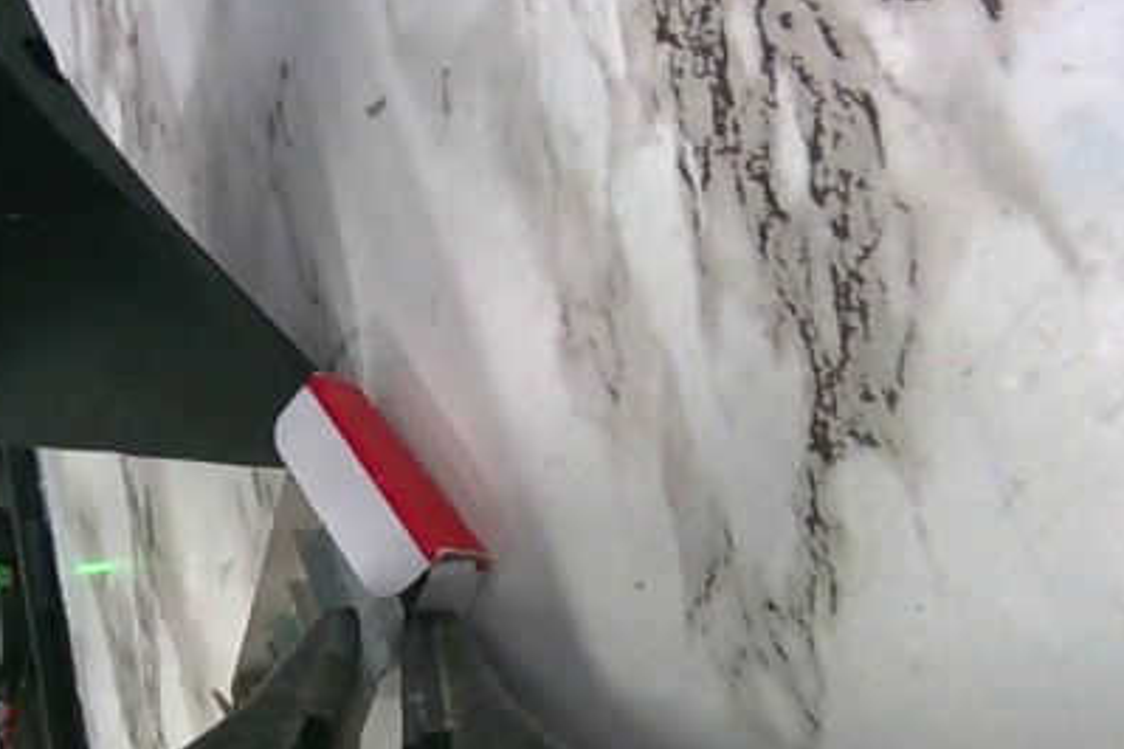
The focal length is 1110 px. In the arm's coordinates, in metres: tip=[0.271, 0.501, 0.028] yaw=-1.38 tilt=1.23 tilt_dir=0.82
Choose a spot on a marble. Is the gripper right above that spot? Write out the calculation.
Marble: pixel (804, 201)
Spot straight below the gripper: (392, 624)
Offset right in the picture ≈ 0.063 m
Offset up in the picture ≈ 0.045 m
Picture right, in the arm's axes = (cos(yaw), sin(yaw)) = (cos(-1.38), sin(-1.38)) = (0.190, -0.982)
Picture up, in the arm's axes = (-sin(yaw), cos(yaw)) = (0.982, 0.190)
Move = offset right × picture right + offset up × picture up = 0.063 × (0.190, -0.982) + 0.045 × (0.982, 0.190) = (0.056, -0.053) m
New position = tip + move = (0.271, 0.501) + (0.056, -0.053) = (0.327, 0.448) m
Distance to move = √(0.056² + (-0.053)²) = 0.077 m
Lined up (within 0.02 m)? 0.077 ≥ 0.02, so no
